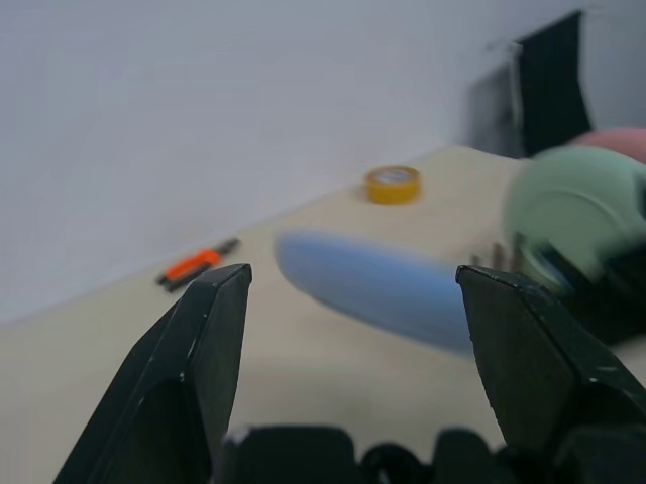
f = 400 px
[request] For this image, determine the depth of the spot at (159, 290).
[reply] 0.587 m.
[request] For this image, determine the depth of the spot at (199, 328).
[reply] 0.066 m.
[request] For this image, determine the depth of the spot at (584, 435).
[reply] 0.056 m.
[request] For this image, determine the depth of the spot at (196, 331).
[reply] 0.065 m.
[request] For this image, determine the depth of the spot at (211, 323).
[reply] 0.069 m.
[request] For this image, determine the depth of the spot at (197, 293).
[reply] 0.075 m.
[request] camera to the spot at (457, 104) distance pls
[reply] 0.917 m.
